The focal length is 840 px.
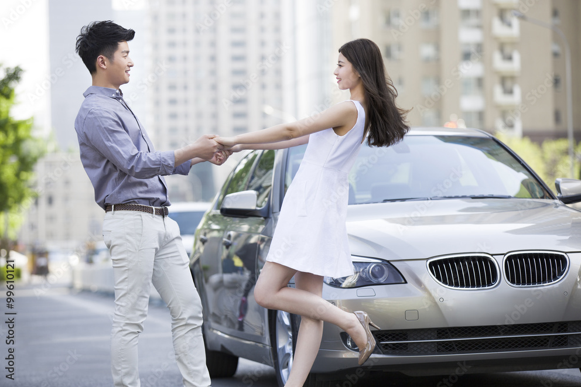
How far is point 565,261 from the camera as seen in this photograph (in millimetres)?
4239

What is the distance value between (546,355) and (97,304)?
55.1 feet

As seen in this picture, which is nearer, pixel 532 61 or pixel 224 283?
pixel 224 283

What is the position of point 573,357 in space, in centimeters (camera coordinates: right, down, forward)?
(142, 82, 421)

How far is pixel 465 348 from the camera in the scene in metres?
4.13

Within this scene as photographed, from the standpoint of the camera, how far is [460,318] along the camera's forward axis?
405cm

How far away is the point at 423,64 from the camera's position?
213ft

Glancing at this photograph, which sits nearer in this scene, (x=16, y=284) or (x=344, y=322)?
(x=344, y=322)

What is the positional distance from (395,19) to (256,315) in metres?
63.3

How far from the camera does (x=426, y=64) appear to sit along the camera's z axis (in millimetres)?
65070

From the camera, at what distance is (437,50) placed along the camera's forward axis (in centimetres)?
6538

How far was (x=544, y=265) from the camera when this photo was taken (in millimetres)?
4220

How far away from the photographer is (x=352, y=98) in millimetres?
4067

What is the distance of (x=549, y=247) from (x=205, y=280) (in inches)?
105

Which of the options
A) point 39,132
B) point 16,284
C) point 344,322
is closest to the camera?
point 344,322

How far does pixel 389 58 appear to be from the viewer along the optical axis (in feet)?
214

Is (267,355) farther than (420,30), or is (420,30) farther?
(420,30)

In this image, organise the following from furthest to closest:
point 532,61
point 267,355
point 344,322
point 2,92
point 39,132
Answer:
point 532,61, point 39,132, point 2,92, point 267,355, point 344,322

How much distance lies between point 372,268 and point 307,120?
859mm

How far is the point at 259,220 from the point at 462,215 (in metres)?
1.31

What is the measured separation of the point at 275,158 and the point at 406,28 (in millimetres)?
61822

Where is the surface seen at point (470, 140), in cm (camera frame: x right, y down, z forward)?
(126, -37, 587)

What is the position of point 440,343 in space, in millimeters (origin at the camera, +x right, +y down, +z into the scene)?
(738, 740, 4122)
